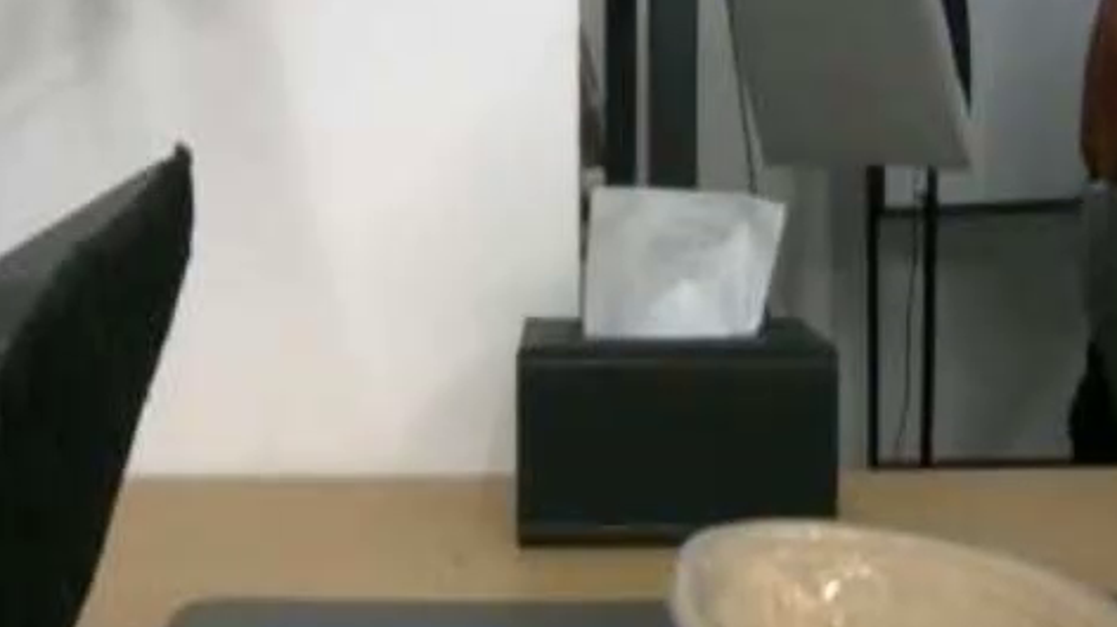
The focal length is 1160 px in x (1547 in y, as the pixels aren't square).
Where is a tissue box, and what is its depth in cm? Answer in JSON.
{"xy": [651, 438], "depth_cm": 72.0}
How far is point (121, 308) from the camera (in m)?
0.11
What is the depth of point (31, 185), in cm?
87.5
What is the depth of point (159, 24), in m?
0.87
